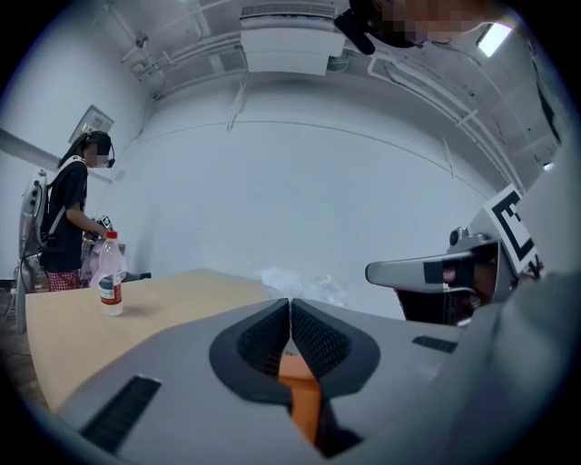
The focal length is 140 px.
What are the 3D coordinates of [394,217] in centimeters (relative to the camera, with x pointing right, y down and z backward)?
(84.4, -11.5, -94.5)

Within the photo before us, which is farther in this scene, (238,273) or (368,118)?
(368,118)

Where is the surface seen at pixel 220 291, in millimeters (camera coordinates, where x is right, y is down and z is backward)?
(-333, 290, -589)

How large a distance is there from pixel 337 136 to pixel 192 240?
4.944ft

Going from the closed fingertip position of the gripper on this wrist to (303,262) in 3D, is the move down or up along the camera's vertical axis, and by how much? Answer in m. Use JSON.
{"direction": "down", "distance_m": 0.154}

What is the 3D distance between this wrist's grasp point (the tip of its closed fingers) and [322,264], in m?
0.855

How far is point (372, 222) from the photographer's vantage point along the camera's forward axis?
0.945 metres

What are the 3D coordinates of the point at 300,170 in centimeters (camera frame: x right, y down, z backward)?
(8.9, -47.6, -100.7)

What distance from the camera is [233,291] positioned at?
0.629m

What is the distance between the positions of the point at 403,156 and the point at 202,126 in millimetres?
2049

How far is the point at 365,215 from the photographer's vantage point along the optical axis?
953 millimetres

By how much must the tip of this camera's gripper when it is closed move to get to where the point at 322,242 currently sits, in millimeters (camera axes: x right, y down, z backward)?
(224, 25, -828)

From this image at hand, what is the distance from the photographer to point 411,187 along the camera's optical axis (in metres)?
0.970

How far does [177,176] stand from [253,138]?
0.795 meters

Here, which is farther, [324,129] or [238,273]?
[324,129]

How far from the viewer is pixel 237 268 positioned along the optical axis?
932mm

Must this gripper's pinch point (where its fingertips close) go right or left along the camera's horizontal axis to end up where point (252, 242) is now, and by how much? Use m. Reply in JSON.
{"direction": "left", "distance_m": 0.267}

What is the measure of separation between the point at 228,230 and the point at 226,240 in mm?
75

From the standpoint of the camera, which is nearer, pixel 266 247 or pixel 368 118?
pixel 266 247

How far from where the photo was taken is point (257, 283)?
0.831 metres

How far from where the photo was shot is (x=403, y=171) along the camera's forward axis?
99.0 centimetres

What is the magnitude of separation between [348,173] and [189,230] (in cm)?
135.2

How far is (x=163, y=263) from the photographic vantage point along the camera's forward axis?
3.075 feet

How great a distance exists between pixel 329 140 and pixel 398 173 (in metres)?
0.690

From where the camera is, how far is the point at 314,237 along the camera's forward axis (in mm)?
945
